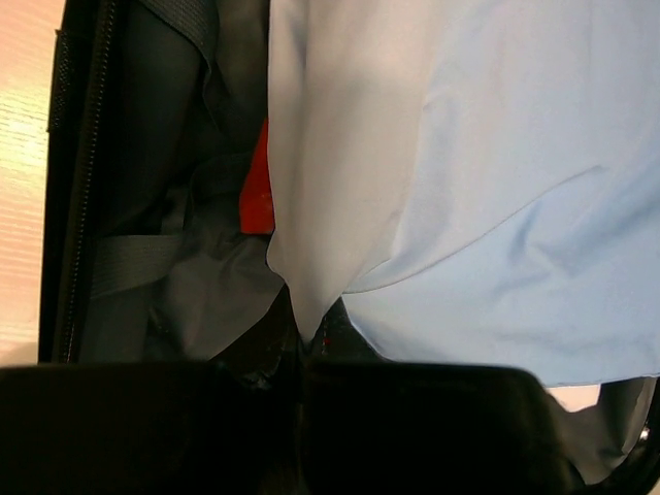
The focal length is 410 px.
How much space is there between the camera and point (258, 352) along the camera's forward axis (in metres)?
0.086

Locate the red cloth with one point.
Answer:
(255,190)

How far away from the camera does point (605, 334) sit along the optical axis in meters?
0.241

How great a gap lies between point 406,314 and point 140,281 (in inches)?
4.96

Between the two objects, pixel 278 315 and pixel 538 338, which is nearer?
pixel 278 315

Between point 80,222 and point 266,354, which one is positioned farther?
point 80,222

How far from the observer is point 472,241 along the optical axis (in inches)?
8.24

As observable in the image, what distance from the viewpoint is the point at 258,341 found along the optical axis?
92mm

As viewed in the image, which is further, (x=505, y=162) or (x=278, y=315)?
(x=505, y=162)

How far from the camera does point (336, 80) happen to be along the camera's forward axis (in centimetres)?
17.1

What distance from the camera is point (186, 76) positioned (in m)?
0.164

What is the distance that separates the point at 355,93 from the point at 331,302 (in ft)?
0.314

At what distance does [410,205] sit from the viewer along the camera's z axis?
0.197 metres

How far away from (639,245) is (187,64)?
26.2 cm

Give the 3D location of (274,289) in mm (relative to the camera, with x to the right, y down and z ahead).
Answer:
(-35, 24, 260)

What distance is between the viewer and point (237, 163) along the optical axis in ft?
0.752

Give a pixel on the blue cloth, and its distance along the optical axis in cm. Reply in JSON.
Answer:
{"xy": [310, 309], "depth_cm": 12.2}

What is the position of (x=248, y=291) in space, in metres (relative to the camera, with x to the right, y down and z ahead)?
(-0.052, 0.025, 0.255)

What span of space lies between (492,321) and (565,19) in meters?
0.162
